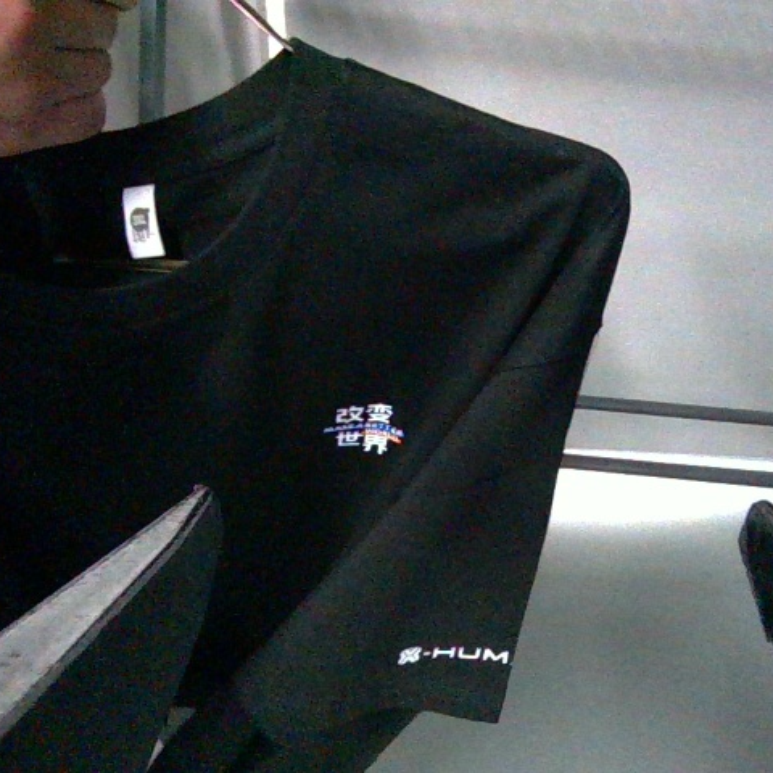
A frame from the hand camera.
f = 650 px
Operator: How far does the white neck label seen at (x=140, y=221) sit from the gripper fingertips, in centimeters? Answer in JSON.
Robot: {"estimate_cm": 22.8}
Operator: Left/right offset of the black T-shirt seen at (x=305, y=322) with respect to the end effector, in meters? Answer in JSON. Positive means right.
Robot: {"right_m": -0.058}
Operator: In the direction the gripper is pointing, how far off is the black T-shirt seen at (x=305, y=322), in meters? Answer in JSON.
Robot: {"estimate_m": 0.180}
